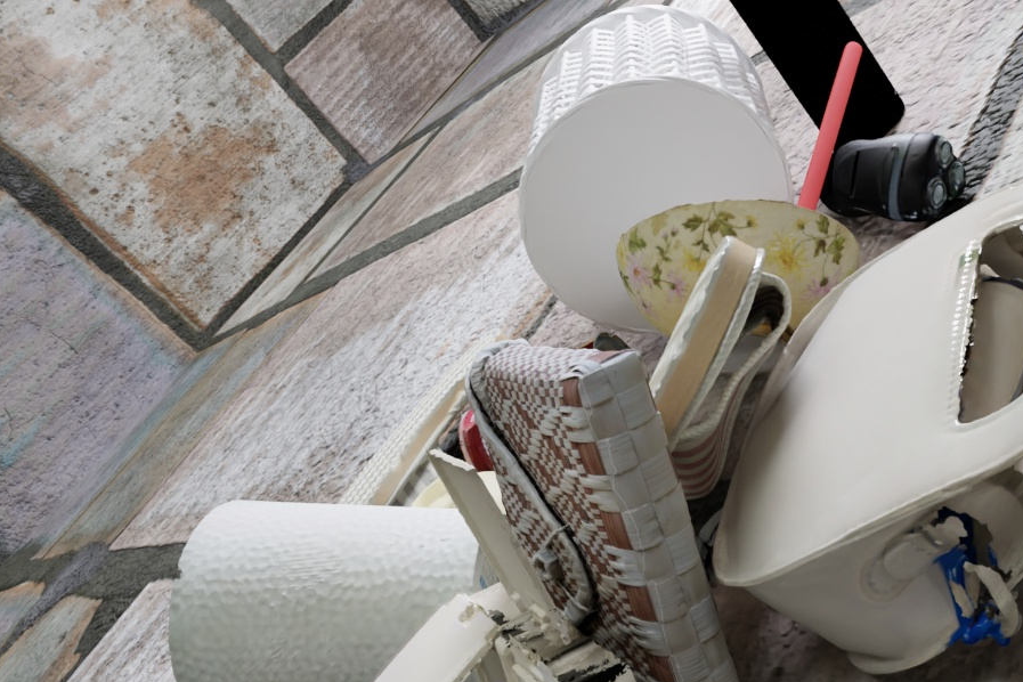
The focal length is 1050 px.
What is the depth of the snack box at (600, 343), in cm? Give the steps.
Edges: (465, 462), (611, 333)
True size ≈ 13.3 cm
Size in the image = √((611 − 465)² + (462 − 333)²) = 195 px
Depth = focal length × true size ÷ size in the image = 1050 × 13.3 ÷ 195 = 71.6 cm
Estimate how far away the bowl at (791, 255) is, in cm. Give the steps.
Edges: (617, 264), (861, 261)
True size ≈ 14.2 cm
Size in the image = √((861 − 617)² + (264 − 261)²) = 244 px
Depth = focal length × true size ÷ size in the image = 1050 × 14.2 ÷ 244 = 61.1 cm
